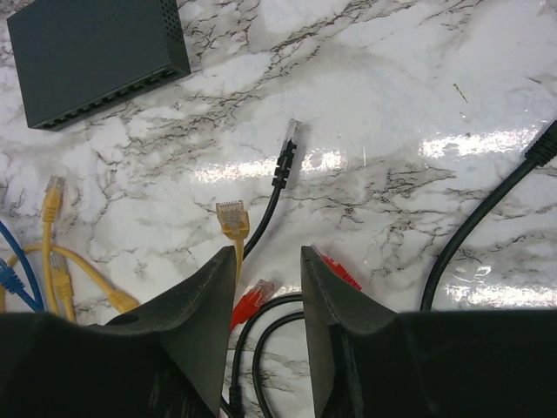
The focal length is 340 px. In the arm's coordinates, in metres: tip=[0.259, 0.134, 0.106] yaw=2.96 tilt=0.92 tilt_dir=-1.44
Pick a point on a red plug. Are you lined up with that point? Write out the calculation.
Red plug: at (259, 293)
Going straight down, the gripper lands at: (320, 237)
Offset right in the picture ≈ -0.041 m
Offset up in the picture ≈ -0.039 m
Picture right, in the arm's axes = (cos(yaw), sin(yaw)) = (cos(2.96), sin(2.96)) = (-0.984, 0.181)
Picture up, in the arm's axes = (-sin(yaw), cos(yaw)) = (-0.181, -0.984)
Move = offset right * picture right + offset up * picture up = -0.041 * (-0.984, 0.181) + (-0.039) * (-0.181, -0.984) = (0.047, 0.031) m
New position = tip + move = (0.259, 0.134) + (0.047, 0.031) = (0.306, 0.165) m
Length of the move = sqrt(0.047^2 + 0.031^2) = 0.056 m
Lined up (within 0.02 m)? 0.056 >= 0.02, so no
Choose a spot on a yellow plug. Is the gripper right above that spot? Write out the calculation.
Yellow plug: at (58, 265)
Going straight down, the gripper lands at: (320, 237)
Offset right in the picture ≈ -0.259 m
Offset up in the picture ≈ -0.033 m
Picture right, in the arm's axes = (cos(yaw), sin(yaw)) = (cos(2.96), sin(2.96)) = (-0.984, 0.181)
Picture up, in the arm's axes = (-sin(yaw), cos(yaw)) = (-0.181, -0.984)
Move = offset right * picture right + offset up * picture up = -0.259 * (-0.984, 0.181) + (-0.033) * (-0.181, -0.984) = (0.261, -0.014) m
New position = tip + move = (0.259, 0.134) + (0.261, -0.014) = (0.520, 0.120) m
Length of the move = sqrt(0.261^2 + (-0.014)^2) = 0.261 m
Lined up (within 0.02 m)? 0.261 >= 0.02, so no
